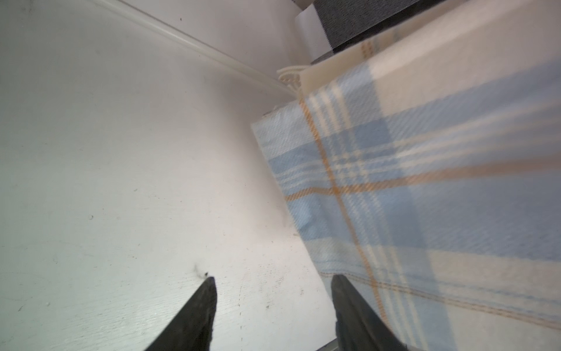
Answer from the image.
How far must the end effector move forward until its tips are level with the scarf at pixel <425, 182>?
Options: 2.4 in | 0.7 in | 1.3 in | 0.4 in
1.3 in
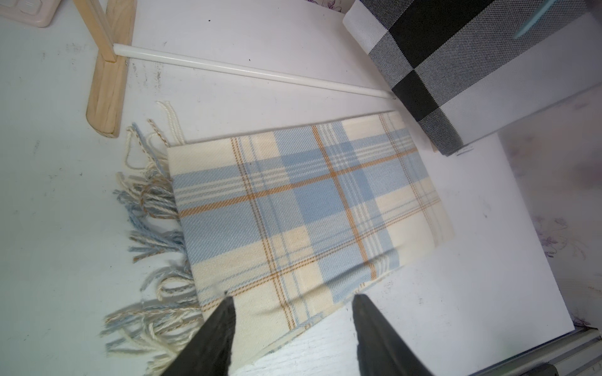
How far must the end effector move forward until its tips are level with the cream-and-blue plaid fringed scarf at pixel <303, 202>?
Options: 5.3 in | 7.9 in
7.9 in
